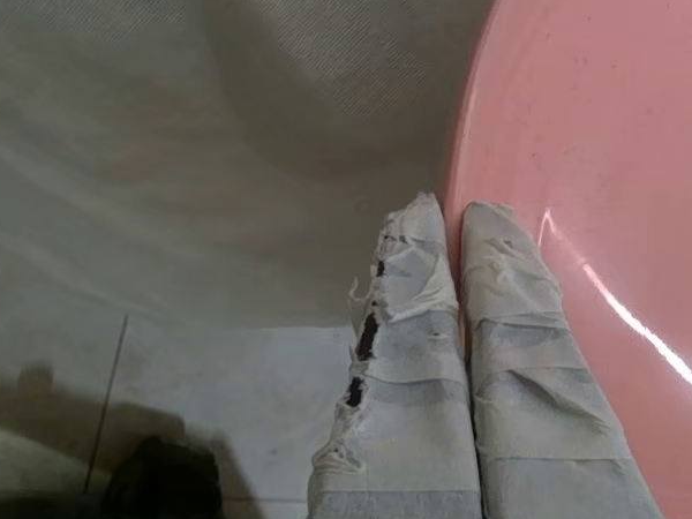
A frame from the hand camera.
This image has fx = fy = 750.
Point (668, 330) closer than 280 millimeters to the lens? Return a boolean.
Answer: true
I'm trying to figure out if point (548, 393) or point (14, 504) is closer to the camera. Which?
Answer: point (548, 393)
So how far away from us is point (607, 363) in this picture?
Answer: about 170 millimeters
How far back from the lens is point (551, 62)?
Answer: about 161 millimeters
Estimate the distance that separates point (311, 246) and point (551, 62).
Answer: about 119 millimeters
